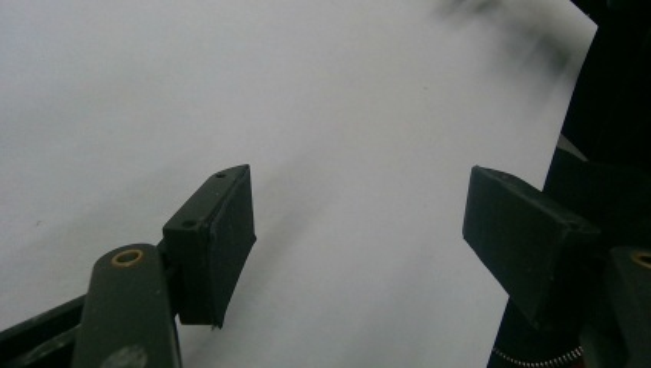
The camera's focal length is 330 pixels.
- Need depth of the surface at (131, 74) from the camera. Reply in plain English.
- Looking through the camera, the surface at (131, 74) is about 158 millimeters away.
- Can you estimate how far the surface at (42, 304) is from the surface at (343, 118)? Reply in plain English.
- Measured point to point, the surface at (343, 118) and the surface at (42, 304) are 158 millimeters apart.
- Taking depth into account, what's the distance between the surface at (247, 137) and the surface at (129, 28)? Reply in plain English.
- Measured point to point, the surface at (247, 137) and the surface at (129, 28) are 83 millimeters apart.
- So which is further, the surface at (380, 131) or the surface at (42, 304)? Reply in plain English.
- In terms of distance to the camera, between the surface at (380, 131) and the surface at (42, 304) the larger belongs to the surface at (380, 131).
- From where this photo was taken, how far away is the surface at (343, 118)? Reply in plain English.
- The surface at (343, 118) has a depth from the camera of 197 millimeters.
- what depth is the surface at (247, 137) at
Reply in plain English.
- The surface at (247, 137) lies at roughly 168 millimeters from the camera.
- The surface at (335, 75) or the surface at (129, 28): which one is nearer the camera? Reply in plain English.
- Looking at the surface at (335, 75) and the surface at (129, 28), what sits nearer the lens is the surface at (129, 28).
